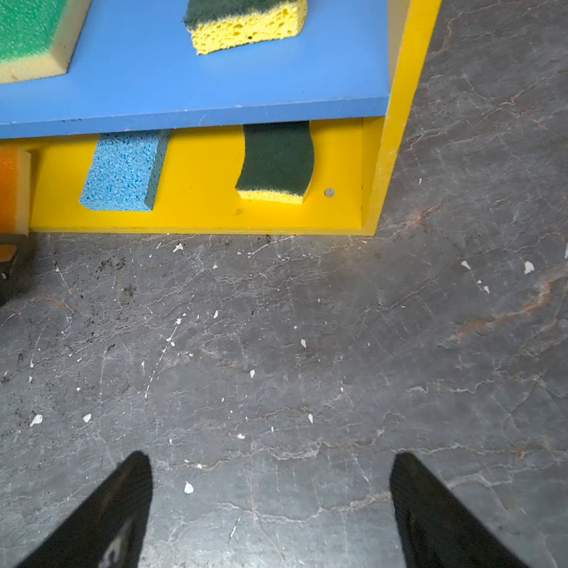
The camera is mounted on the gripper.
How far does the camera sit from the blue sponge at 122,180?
329 mm.
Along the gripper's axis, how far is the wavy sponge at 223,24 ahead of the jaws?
160 mm.
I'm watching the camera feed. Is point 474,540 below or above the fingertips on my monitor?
Below.
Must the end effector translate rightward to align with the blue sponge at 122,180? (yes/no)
No.
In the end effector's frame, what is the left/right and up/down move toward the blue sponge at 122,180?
Left by 149 mm / up by 28 mm.
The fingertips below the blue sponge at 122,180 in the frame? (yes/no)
Yes.
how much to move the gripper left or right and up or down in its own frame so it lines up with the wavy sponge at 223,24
Left by 24 mm / up by 129 mm.
